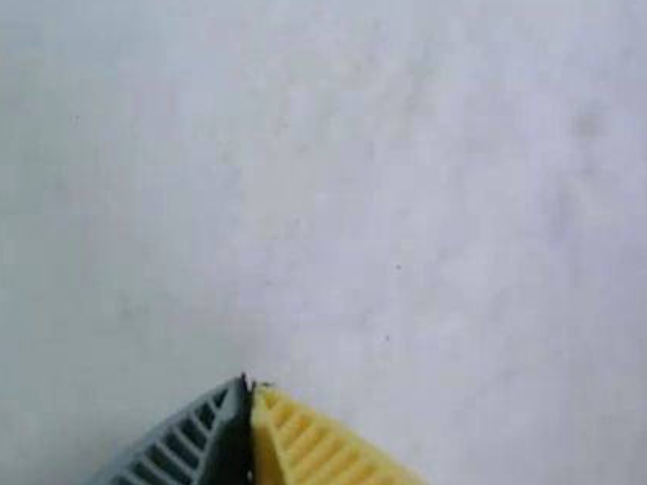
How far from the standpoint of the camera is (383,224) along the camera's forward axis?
168mm

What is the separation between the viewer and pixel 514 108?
180 mm

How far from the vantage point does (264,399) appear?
0.123 meters

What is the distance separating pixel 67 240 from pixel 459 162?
98 mm

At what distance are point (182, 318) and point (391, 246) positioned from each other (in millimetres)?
52

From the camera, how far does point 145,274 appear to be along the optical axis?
16.3 cm

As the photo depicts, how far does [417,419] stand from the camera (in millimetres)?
152

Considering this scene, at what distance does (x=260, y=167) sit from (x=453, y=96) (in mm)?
53

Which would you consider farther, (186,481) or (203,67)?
(203,67)

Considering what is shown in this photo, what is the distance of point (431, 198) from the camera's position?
17.1 centimetres

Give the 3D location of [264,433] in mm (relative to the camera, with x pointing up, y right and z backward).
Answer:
(-31, -10, -113)

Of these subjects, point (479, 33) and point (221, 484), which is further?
point (479, 33)

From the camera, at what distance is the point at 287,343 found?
15.7 cm

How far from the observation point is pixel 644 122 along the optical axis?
0.586 feet

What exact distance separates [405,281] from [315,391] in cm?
3.3

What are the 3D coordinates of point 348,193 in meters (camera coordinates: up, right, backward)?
(0.012, 0.006, -0.171)

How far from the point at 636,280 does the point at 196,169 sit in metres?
0.107

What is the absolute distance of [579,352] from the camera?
15.8 cm

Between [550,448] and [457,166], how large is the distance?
2.71 inches

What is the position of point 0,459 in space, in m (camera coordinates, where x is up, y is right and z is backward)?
(-0.047, -0.070, -0.148)
